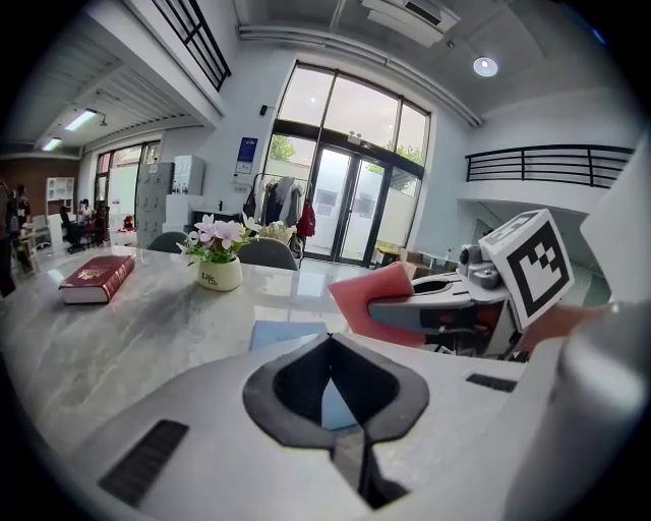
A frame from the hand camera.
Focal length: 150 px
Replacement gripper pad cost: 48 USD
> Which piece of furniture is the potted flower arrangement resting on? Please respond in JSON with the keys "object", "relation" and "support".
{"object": "potted flower arrangement", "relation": "on", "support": "table"}
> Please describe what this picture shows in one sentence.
The picture shows a fisheye view from a gripper over a glossy, light-coloured table in a bright, high-ceilinged room, with several items on the table, a second gripper-like device at the right, and tall glass doors in the background.
> Order the spot at pixel (442,160) and the notebook @ (284,333) by distance to the camera: which is closest?
It's the notebook @ (284,333).
> How far is it from the notebook @ (284,333) over to the spot at pixel (323,176)?
About 3.30 m apart.
> The spot at pixel (263,285) or the spot at pixel (323,176), farther from camera?
The farther one is the spot at pixel (323,176).
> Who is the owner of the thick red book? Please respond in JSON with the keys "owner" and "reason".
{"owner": null, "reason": "The ownership of the book cannot be determined from the photo."}
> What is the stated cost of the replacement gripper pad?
48 USD
> Which is closer to the camera if you compare the spot at pixel (270,124) and the spot at pixel (453,292)?
I'd say the spot at pixel (453,292).
